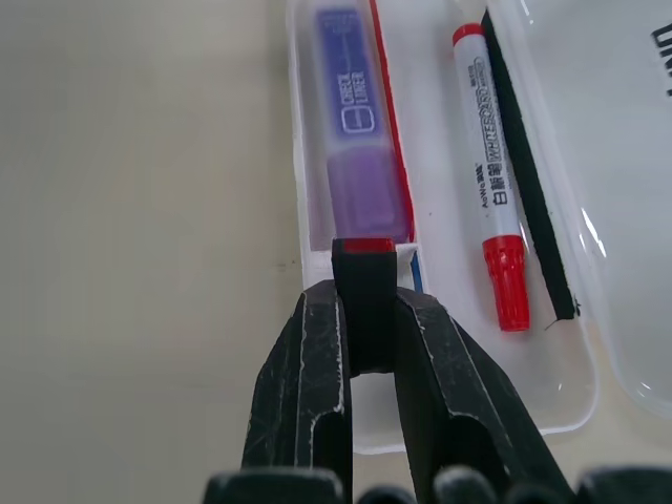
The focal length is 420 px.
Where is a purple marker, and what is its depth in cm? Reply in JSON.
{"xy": [368, 204], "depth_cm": 14.6}
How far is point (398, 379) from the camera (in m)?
0.09
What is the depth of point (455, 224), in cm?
15.5
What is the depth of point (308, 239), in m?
0.14
